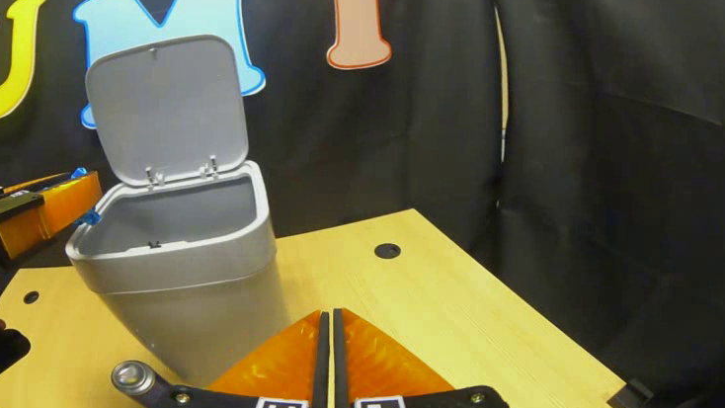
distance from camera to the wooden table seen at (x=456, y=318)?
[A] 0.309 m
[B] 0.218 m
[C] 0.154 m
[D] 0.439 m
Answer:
D
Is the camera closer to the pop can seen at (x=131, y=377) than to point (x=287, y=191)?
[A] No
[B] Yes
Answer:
B
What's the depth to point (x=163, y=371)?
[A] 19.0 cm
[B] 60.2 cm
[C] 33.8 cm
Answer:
C
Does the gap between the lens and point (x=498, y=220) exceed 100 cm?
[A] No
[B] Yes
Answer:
A
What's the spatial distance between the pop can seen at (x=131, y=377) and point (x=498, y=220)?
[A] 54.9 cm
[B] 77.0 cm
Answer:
B
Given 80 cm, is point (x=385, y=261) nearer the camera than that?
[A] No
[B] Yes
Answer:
B
